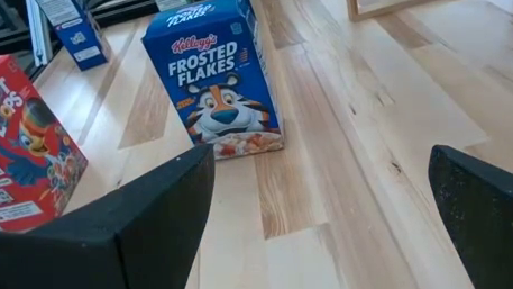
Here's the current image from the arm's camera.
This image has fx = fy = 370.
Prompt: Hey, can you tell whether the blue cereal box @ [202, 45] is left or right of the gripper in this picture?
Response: Left.

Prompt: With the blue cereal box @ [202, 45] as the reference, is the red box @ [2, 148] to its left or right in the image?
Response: Left.

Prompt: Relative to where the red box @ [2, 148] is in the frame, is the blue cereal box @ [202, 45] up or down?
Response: Up.

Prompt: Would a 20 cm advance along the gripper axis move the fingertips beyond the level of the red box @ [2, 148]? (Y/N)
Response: Y.

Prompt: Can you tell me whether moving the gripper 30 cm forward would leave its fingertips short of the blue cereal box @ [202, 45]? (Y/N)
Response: N.

